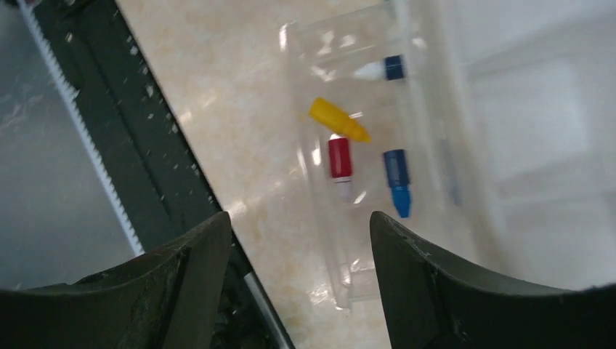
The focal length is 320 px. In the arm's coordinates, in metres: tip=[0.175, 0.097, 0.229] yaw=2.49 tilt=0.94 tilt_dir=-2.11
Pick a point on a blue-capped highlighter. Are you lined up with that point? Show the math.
Blue-capped highlighter: at (394, 158)
Spot straight below the gripper: (333, 206)
Gap right in the picture ≈ 0.059 m
Gap up in the picture ≈ 0.044 m
Picture right, in the arm's axes = (cos(yaw), sin(yaw)) = (cos(2.49), sin(2.49)) = (-0.795, 0.606)
Picture up, in the arm's axes = (-sin(yaw), cos(yaw)) = (-0.606, -0.795)
Move = gap right × picture right + gap up × picture up = 0.059 × (-0.795, 0.606) + 0.044 × (-0.606, -0.795) = (-0.074, 0.001) m
Target = tip + move = (0.175, 0.097) + (-0.074, 0.001) = (0.101, 0.098) m
Distance to move = √((-0.074)² + 0.001²) = 0.074 m
Lined up (within 0.02 m)? 0.074 ≥ 0.02, so no
